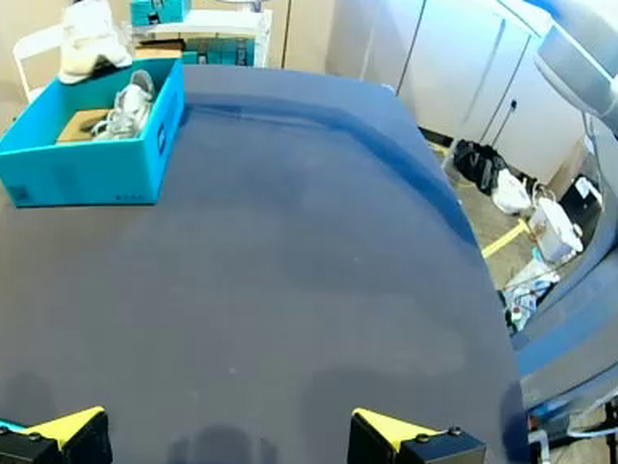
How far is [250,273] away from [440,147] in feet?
8.133

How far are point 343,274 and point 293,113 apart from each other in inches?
19.06

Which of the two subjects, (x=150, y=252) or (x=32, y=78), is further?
(x=32, y=78)

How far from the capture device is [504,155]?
2.486 metres

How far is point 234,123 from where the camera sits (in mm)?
759

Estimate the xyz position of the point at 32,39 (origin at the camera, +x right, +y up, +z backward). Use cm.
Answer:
(-153.7, 130.1, -132.3)

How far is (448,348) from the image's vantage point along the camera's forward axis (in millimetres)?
490

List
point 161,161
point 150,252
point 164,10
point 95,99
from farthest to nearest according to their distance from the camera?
point 164,10, point 95,99, point 161,161, point 150,252

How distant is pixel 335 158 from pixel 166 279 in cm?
44.9

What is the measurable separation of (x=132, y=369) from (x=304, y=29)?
226.3 centimetres

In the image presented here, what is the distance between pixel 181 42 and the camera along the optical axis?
1693 millimetres

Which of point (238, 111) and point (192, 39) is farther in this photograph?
point (192, 39)

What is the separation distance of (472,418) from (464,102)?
2.406m

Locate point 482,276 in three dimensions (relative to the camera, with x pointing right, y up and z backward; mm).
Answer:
(349, -72, -613)

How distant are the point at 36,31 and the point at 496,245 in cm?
345.2

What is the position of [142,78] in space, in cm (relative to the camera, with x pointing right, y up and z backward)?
(-34.0, 35.5, -63.3)

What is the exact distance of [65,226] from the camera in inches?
18.79

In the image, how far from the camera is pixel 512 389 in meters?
0.468

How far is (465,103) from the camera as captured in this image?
2260 mm

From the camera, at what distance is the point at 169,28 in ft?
4.949

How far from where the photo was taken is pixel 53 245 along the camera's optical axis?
44.8cm

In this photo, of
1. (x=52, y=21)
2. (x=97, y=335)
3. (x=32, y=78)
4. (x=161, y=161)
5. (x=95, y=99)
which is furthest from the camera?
(x=32, y=78)

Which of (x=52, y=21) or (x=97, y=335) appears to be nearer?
(x=97, y=335)
